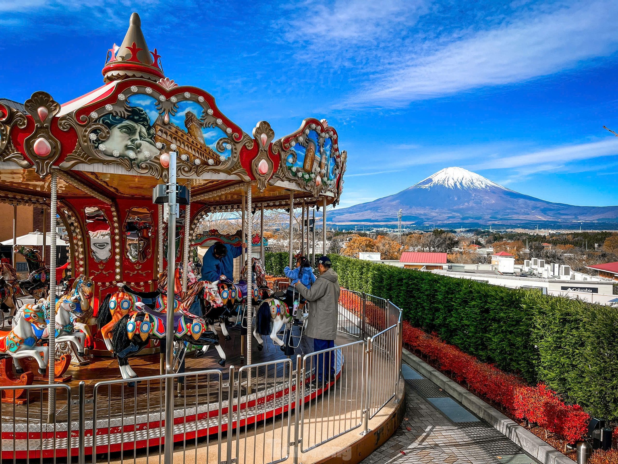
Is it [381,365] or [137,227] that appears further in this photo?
[137,227]

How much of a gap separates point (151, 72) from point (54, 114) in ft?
6.89

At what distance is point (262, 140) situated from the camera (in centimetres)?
589

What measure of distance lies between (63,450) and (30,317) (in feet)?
6.51

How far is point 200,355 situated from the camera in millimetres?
7301

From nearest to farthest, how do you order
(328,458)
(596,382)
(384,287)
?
(328,458), (596,382), (384,287)

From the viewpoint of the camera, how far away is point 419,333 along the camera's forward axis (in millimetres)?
9828

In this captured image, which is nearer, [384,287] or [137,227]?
[137,227]

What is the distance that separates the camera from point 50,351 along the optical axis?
483 centimetres

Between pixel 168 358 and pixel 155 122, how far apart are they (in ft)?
9.16

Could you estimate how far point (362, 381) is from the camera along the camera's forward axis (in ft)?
17.3

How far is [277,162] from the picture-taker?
621cm

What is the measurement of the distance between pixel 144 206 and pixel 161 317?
2.61m

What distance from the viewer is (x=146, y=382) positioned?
6113mm

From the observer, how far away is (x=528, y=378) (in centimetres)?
661

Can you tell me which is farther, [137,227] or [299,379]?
[137,227]

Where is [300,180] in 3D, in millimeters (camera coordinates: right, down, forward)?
(-142, -815, 6711)

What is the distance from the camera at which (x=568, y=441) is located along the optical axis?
5.05m

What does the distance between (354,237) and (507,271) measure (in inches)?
951

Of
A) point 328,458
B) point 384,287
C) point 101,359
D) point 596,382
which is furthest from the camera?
point 384,287

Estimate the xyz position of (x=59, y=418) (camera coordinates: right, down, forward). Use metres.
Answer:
(-2.85, 2.12, 4.84)

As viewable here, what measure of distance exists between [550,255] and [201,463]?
3252 inches

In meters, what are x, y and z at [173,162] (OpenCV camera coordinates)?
(-1.14, -0.58, 3.55)
